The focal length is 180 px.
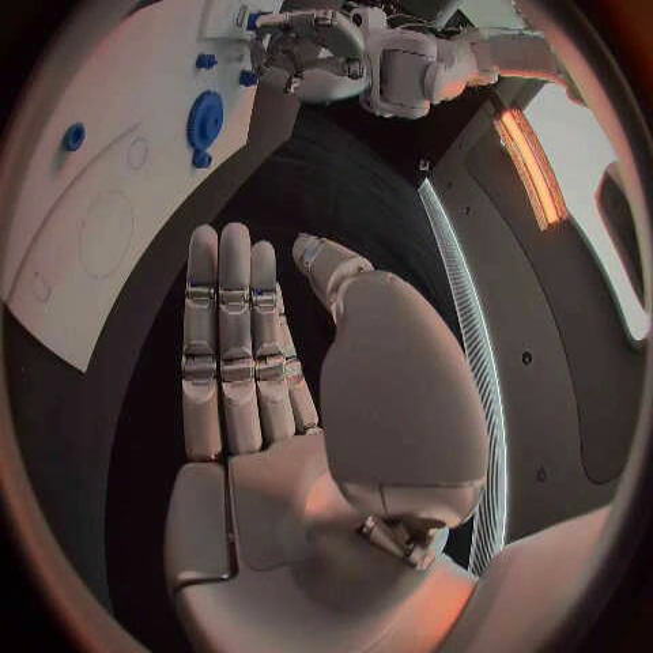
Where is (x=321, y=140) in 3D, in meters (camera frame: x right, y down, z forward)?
(0.011, -1.433, 1.440)

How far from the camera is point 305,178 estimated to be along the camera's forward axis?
3.556 feet

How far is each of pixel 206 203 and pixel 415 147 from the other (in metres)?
3.099

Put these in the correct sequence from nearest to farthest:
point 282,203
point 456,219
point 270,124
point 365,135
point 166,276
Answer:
point 166,276
point 270,124
point 282,203
point 456,219
point 365,135

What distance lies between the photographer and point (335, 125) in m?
1.823

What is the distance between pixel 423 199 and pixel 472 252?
1.226 m

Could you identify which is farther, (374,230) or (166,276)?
(374,230)

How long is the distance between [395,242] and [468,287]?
794mm

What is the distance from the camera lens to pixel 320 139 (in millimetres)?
1445

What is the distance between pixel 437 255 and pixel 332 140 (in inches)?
57.27

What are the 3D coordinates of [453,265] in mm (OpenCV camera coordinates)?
(1326, -483, 1525)

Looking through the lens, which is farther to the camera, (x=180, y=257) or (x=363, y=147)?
(x=363, y=147)

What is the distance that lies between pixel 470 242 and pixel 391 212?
0.870m

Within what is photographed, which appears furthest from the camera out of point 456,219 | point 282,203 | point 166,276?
point 456,219

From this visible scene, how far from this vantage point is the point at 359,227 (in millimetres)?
1141

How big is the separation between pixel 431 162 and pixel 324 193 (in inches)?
92.92

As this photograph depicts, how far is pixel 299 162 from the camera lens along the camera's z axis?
1136 millimetres

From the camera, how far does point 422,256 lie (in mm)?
1448

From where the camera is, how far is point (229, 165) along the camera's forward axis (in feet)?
0.907

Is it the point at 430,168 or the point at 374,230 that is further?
the point at 430,168

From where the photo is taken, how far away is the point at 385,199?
151.7 cm

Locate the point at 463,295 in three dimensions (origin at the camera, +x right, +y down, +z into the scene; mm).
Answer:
(1280, -220, 1360)

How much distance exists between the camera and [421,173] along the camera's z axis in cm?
227.5
